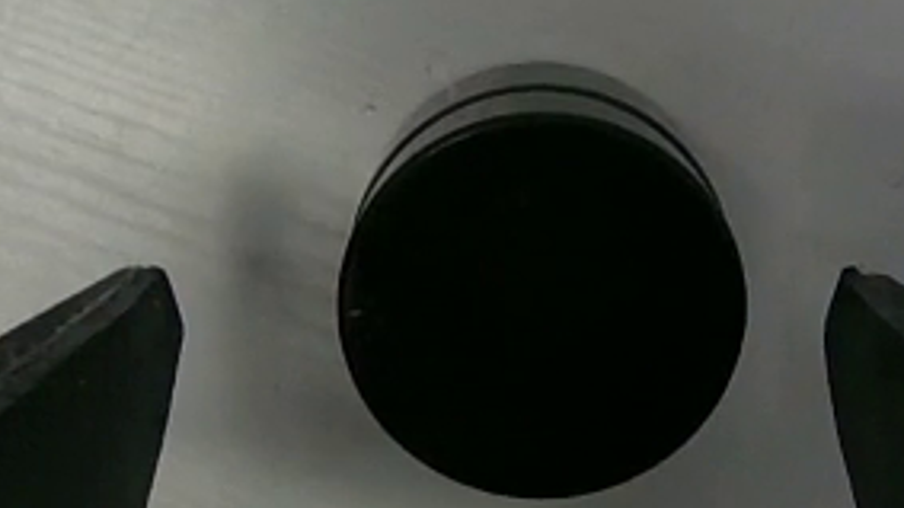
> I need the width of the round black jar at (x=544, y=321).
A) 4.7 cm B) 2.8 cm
A
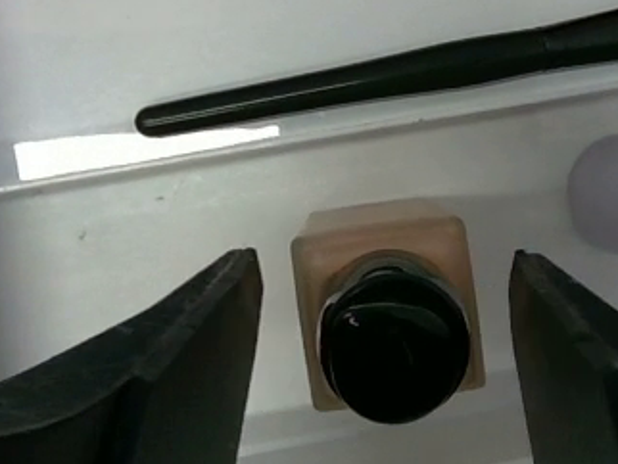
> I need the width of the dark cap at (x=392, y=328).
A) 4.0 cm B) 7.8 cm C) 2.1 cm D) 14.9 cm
C
